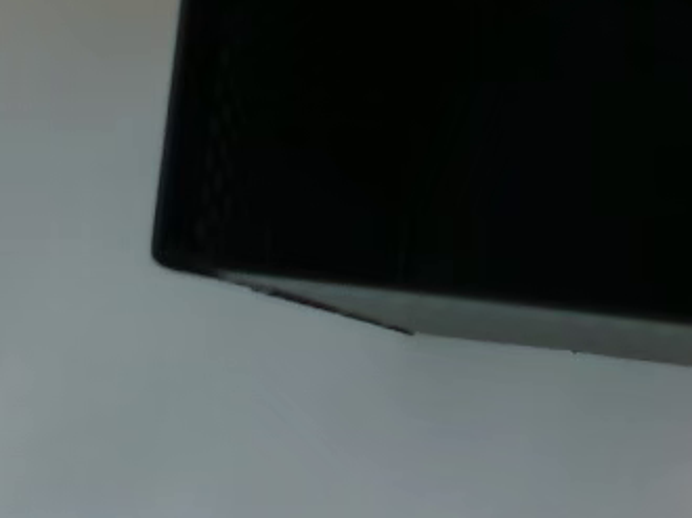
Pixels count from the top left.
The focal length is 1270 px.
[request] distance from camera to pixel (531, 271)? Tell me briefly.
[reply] The camera is 8.2 inches from pixel (531, 271).
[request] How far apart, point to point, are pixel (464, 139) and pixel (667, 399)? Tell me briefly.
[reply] Approximately 2.1 inches.
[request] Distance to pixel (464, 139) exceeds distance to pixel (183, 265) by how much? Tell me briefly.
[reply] Pixel (464, 139) is 4.0 inches farther back.
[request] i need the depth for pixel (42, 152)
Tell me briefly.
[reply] 9.2 inches or so.
